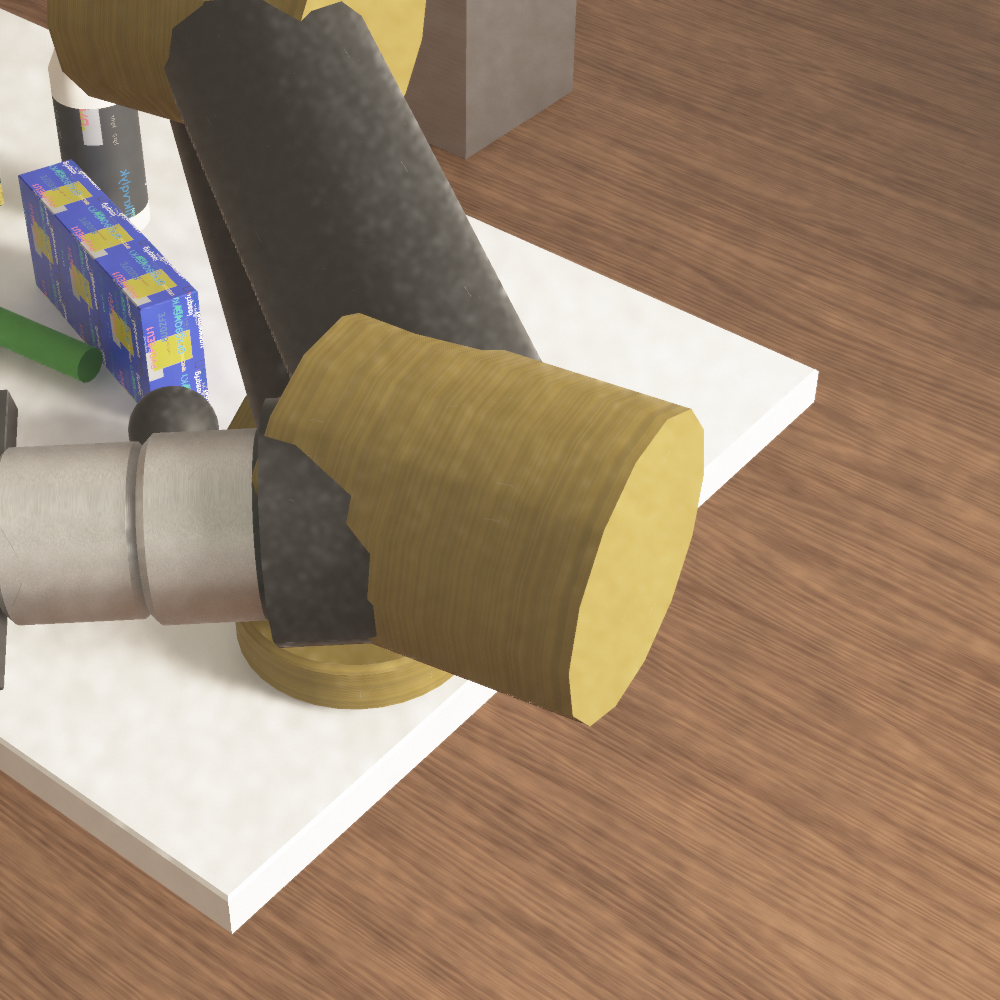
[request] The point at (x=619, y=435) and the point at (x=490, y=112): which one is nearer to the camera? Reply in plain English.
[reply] The point at (x=619, y=435) is in front.
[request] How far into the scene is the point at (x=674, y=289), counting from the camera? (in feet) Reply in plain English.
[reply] Around 9.0 ft.
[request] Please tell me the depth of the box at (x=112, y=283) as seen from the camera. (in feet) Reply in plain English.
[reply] Around 4.1 ft.
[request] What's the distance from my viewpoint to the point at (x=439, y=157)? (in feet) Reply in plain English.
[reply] The depth is 9.8 ft.
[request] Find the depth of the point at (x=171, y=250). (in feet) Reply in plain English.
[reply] Roughly 4.7 ft.
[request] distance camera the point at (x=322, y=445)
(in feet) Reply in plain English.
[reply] I'd estimate 2.0 ft.
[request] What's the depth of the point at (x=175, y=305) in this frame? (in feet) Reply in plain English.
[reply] It's 4.1 ft away.
